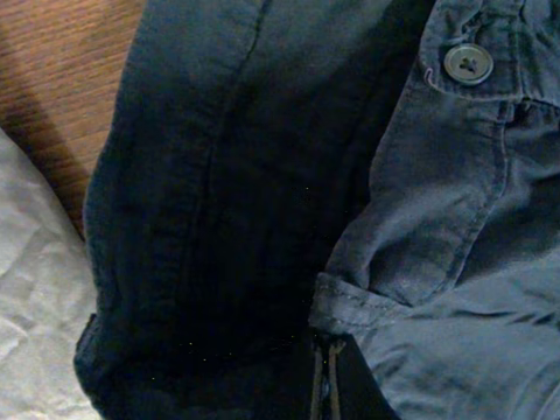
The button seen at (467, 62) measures 1.7 centimetres across.
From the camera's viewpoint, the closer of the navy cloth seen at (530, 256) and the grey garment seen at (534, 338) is the navy cloth.
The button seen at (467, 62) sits 14.2 centimetres from the camera.
